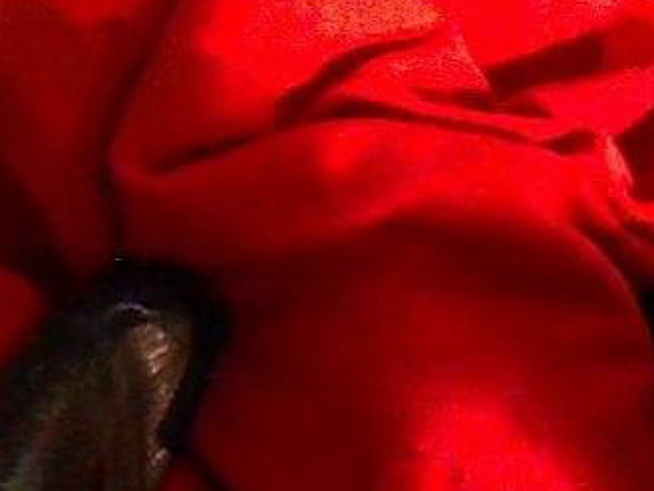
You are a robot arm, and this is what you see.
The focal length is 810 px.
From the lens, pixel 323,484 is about 79 millimetres away.
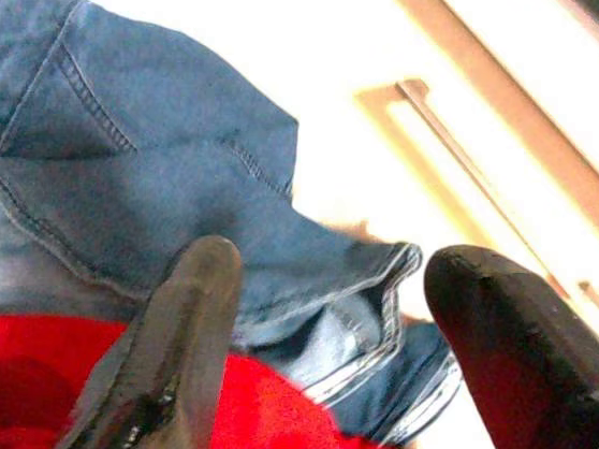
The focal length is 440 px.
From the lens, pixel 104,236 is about 196 millimetres away.
